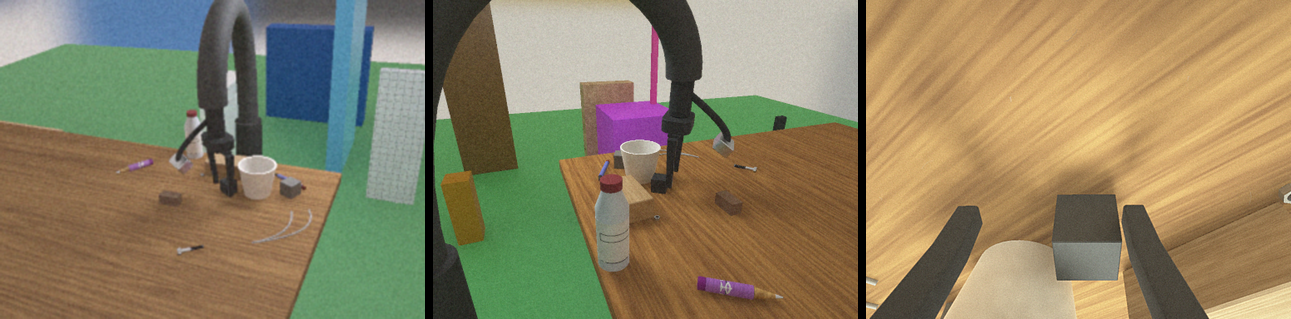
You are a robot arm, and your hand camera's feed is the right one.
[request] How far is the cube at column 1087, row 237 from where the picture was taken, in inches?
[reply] 4.7 inches
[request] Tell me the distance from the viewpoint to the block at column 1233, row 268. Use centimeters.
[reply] 13.7 centimeters
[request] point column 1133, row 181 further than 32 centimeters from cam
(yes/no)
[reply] no
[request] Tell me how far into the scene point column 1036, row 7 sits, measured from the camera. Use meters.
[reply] 0.093 meters
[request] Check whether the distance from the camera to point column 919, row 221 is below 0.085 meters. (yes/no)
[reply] no
